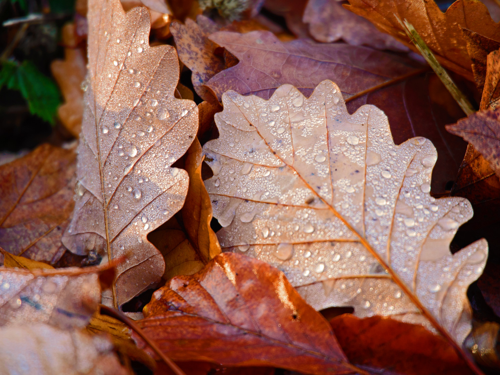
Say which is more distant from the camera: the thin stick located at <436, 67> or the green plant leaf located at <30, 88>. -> the green plant leaf
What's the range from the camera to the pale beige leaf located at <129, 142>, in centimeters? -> 14.6 centimeters
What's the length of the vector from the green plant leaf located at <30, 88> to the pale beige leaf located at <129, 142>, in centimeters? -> 8.9 centimeters
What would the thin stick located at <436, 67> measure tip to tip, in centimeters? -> 3.9 centimeters
